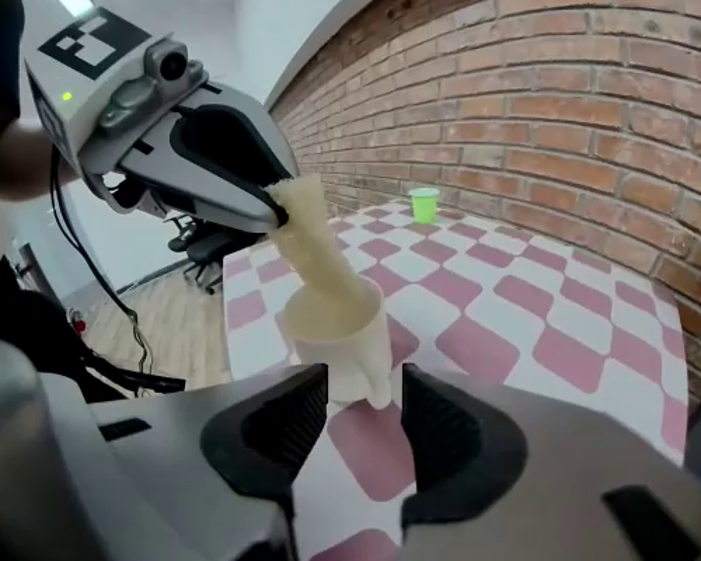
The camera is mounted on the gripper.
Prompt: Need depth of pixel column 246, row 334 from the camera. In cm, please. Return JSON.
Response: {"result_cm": 29.6}

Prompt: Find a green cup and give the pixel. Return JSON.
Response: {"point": [424, 202]}

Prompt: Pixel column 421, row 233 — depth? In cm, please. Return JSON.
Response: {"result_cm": 48.5}

